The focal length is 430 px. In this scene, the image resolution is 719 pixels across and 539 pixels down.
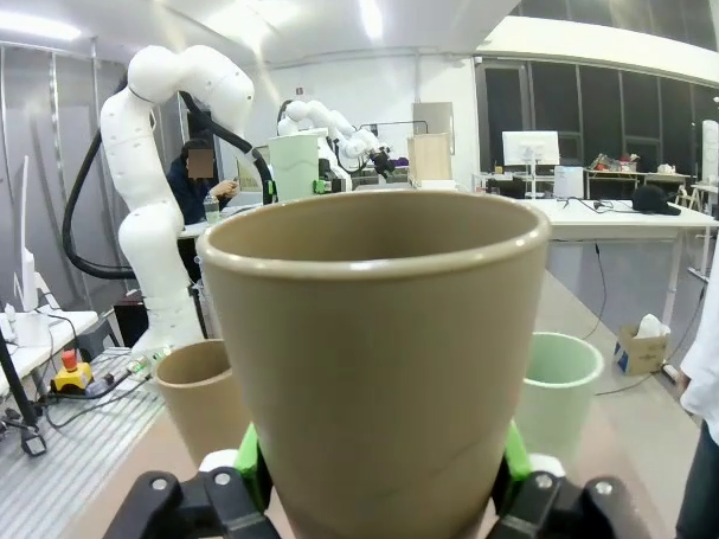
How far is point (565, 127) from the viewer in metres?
5.726

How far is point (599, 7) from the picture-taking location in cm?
470.6

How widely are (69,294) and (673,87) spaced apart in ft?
28.494

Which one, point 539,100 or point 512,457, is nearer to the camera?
point 512,457

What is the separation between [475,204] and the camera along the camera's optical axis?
4.12 inches

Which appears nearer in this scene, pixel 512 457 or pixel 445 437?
pixel 445 437

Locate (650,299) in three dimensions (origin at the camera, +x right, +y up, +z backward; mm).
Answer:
(2352, -215, -2847)

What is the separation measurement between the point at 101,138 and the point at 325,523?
1004 millimetres

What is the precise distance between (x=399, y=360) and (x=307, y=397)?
0.017 metres

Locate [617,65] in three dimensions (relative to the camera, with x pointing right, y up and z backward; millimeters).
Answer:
(4053, 3247, -5254)

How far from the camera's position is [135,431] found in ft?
2.338

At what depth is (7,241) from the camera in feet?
7.697

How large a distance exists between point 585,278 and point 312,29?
3.844 m

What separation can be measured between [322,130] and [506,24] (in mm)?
4587

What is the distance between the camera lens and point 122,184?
81.2 centimetres

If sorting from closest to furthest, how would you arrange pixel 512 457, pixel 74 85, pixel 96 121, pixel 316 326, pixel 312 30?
pixel 316 326 < pixel 512 457 < pixel 74 85 < pixel 96 121 < pixel 312 30

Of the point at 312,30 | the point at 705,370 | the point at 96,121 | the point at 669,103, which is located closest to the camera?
the point at 705,370

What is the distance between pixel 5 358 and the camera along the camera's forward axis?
504mm

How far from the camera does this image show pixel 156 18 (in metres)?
3.067

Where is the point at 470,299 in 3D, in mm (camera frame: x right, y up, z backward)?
(16, -4, -61)

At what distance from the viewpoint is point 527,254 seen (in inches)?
2.54

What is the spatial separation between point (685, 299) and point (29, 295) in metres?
4.048
